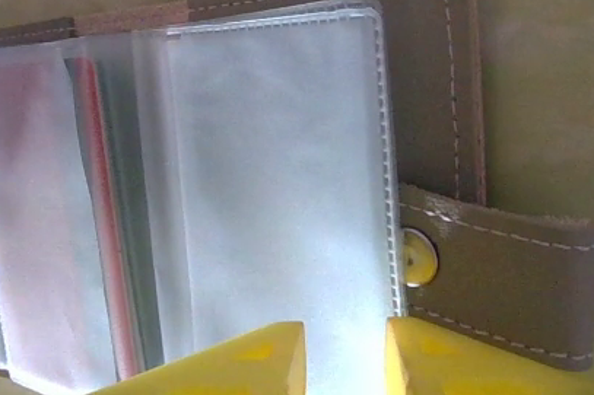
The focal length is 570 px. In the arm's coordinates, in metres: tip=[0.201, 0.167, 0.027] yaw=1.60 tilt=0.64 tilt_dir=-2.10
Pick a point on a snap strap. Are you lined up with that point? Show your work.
Snap strap: at (492, 277)
Going straight down, the gripper lands at: (365, 331)
Gap right in the picture ≈ 0.021 m
Gap up in the picture ≈ 0.014 m
Picture right, in the arm's axes = (cos(yaw), sin(yaw)) = (cos(1.60), sin(1.60)) = (-0.029, 1.000)
Picture up, in the arm's axes = (-sin(yaw), cos(yaw)) = (-1.000, -0.029)
Move = gap right * picture right + gap up * picture up = 0.021 * (-0.029, 1.000) + 0.014 * (-1.000, -0.029) = (-0.015, 0.021) m
Goal = tip + move = (0.201, 0.167) + (-0.015, 0.021) = (0.186, 0.188) m
Distance to move = sqrt((-0.015)^2 + 0.021^2) = 0.026 m
Lined up (within 0.02 m)? 0.026 >= 0.02, so no
